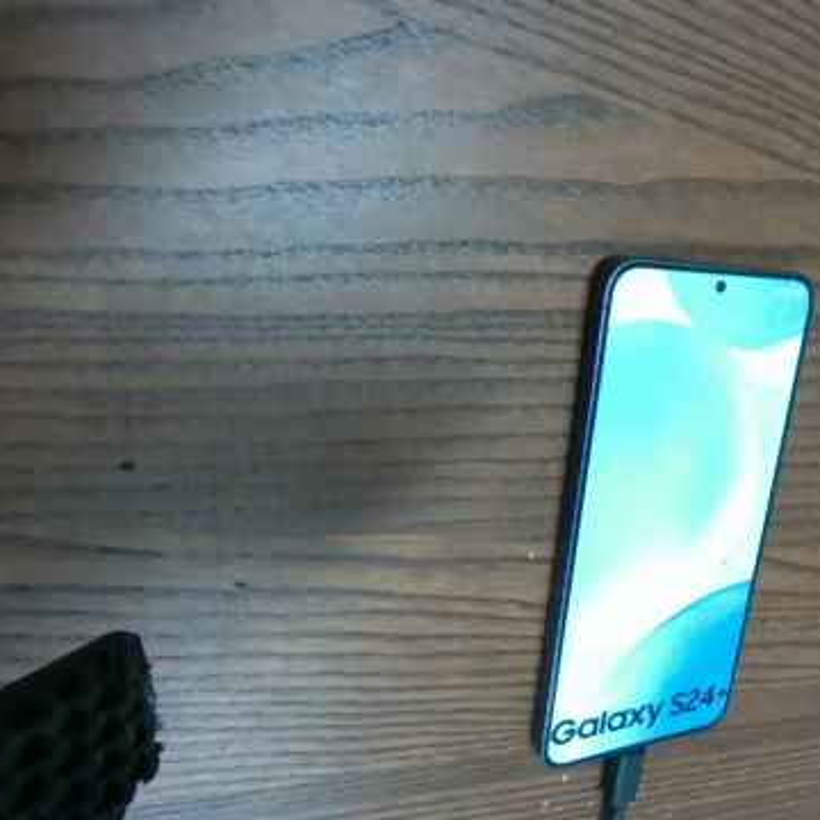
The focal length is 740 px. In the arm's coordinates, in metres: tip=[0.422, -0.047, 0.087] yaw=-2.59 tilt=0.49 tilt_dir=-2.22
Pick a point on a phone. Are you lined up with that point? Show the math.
Phone: at (698, 326)
Spot straight below the gripper: (327, 449)
Offset right in the picture ≈ 0.101 m
Offset up in the picture ≈ 0.026 m
Picture right, in the arm's axes = (cos(yaw), sin(yaw)) = (cos(-2.59), sin(-2.59)) = (-0.852, -0.524)
Picture up, in the arm's axes = (-sin(yaw), cos(yaw)) = (0.524, -0.852)
Move = offset right · picture right + offset up · picture up = 0.101 · (-0.852, -0.524) + 0.026 · (0.524, -0.852) = (-0.072, -0.075) m
New position = tip + move = (0.422, -0.047) + (-0.072, -0.075) = (0.350, -0.122) m
Distance to move = √((-0.072)² + (-0.075)²) = 0.104 m
Lined up (within 0.02 m)? 0.104 ≥ 0.02, so no
